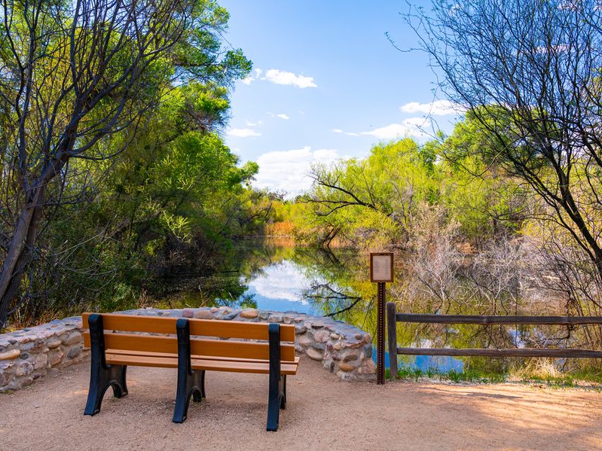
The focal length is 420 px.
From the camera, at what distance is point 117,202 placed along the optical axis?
46.1 ft

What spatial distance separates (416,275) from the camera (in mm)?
15198

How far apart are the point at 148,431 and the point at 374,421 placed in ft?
6.43

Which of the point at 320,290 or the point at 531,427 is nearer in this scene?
the point at 531,427

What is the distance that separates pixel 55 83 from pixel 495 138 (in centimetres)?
716

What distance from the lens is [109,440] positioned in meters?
3.30

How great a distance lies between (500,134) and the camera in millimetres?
6982

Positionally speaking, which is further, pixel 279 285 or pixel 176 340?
pixel 279 285

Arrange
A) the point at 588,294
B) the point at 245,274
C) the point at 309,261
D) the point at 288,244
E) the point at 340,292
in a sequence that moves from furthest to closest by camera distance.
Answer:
the point at 288,244, the point at 309,261, the point at 245,274, the point at 340,292, the point at 588,294

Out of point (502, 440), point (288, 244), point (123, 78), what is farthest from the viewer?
point (288, 244)

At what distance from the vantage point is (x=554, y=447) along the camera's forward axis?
134 inches

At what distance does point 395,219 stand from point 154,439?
57.7ft

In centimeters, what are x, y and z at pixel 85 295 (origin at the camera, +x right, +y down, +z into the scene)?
(-486, 158, 953)

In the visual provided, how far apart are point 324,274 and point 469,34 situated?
15149mm

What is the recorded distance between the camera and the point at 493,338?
940 cm

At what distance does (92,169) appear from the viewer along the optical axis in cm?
1075

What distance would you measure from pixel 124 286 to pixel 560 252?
10652 mm

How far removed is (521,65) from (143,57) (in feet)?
17.2

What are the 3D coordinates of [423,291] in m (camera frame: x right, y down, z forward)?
(3.90, 2.08, 13.47)

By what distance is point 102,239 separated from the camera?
10463 millimetres

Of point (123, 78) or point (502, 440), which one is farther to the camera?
point (123, 78)

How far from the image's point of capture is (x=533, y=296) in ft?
34.9

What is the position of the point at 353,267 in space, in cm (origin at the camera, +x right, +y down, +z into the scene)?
(270, 216, 2169)
